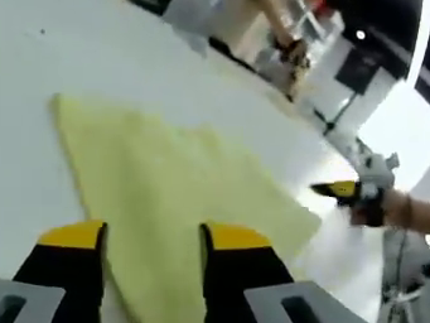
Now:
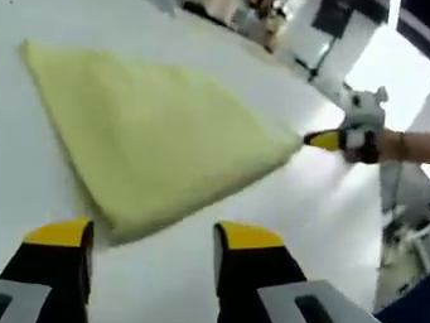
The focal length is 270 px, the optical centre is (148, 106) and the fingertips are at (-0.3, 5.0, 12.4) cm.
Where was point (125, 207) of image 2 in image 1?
[146, 299]
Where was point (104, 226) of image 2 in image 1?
out of view
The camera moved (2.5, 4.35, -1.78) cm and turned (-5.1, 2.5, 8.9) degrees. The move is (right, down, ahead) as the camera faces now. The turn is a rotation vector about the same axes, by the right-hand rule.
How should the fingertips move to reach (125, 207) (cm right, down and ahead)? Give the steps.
Match in image 1: (146, 299)
Lens distortion: too large to triangulate
Depth by eye ≈ 16.2 cm
Right of the camera ≈ -1.5 cm
Down from the camera ≈ 6.4 cm
Offset = (right, down, depth) − fingertips = (-1.5, 6.4, 16.2) − (-0.3, 5.0, 12.4) = (-1.2, 1.4, 3.8) cm
If I closed now, would that point be between the fingertips? no
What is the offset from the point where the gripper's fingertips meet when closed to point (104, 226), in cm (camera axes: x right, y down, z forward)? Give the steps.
Match in image 1: out of view, so can't triangulate
Depth by eye ≈ 14.6 cm
Right of the camera ≈ -2.6 cm
Down from the camera ≈ 7.0 cm
Offset = (right, down, depth) − fingertips = (-2.6, 7.0, 14.6) − (-0.3, 5.0, 12.4) = (-2.3, 2.0, 2.2) cm
If I closed now, would that point be between the fingertips? no
